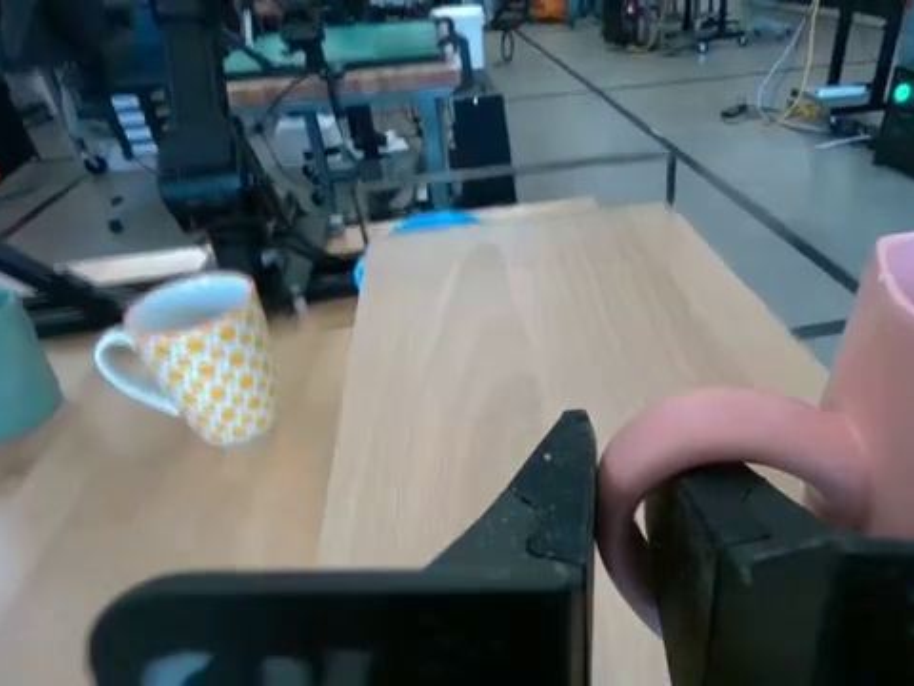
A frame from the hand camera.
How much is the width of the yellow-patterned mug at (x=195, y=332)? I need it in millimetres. Roughly 109mm.
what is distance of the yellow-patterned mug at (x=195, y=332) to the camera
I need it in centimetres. Somewhere near 39.6cm.
